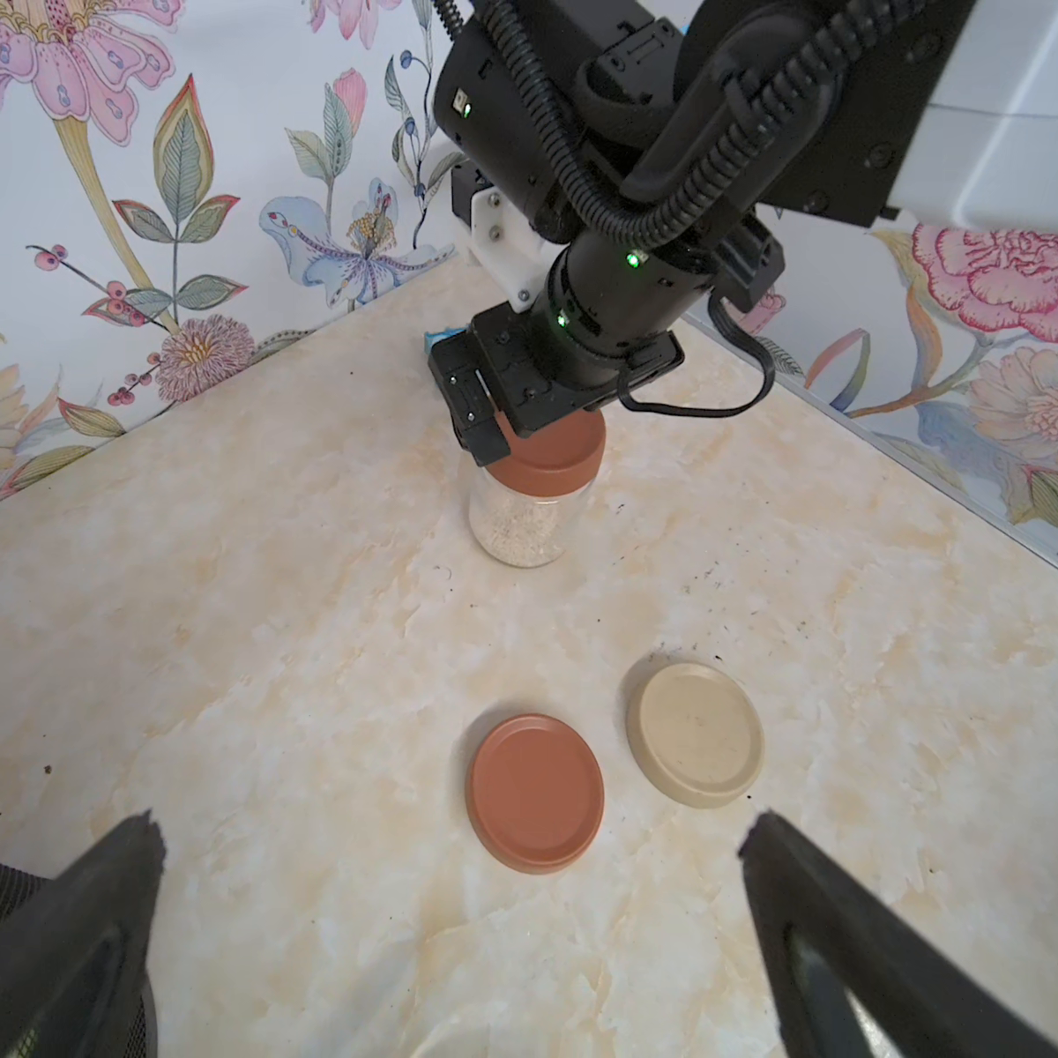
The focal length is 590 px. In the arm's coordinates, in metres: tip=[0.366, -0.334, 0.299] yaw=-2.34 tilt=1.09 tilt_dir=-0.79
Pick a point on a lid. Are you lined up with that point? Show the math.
Lid: at (537, 784)
Going straight down, the gripper lands at: (429, 936)
Offset right in the image ≈ 0.063 m
Offset up in the image ≈ 0.070 m
Image right, in the arm's axes = (cos(yaw), sin(yaw)) = (cos(-2.34), sin(-2.34)) = (-0.696, -0.718)
Image up, in the arm's axes = (-sin(yaw), cos(yaw)) = (0.718, -0.696)
Move = offset right × image right + offset up × image up = 0.063 × (-0.696, -0.718) + 0.070 × (0.718, -0.696) = (0.006, -0.094) m
Target = tip + move = (0.366, -0.334) + (0.006, -0.094) = (0.372, -0.428) m
Length of the move = √(0.006² + (-0.094)²) = 0.094 m
Lined up (within 0.02 m)? 0.094 ≥ 0.02, so no
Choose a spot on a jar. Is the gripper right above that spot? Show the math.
Jar: at (531, 490)
Going straight down, the gripper lands at: (429, 936)
Offset right in the image ≈ 0.056 m
Offset up in the image ≈ 0.211 m
Image right, in the arm's axes = (cos(yaw), sin(yaw)) = (cos(-2.34), sin(-2.34)) = (-0.696, -0.718)
Image up, in the arm's axes = (-sin(yaw), cos(yaw)) = (0.718, -0.696)
Move = offset right × image right + offset up × image up = 0.056 × (-0.696, -0.718) + 0.211 × (0.718, -0.696) = (0.113, -0.187) m
Target = tip + move = (0.366, -0.334) + (0.113, -0.187) = (0.479, -0.521) m
Length of the move = √(0.113² + (-0.187)²) = 0.218 m
Lined up (within 0.02 m)? 0.218 ≥ 0.02, so no
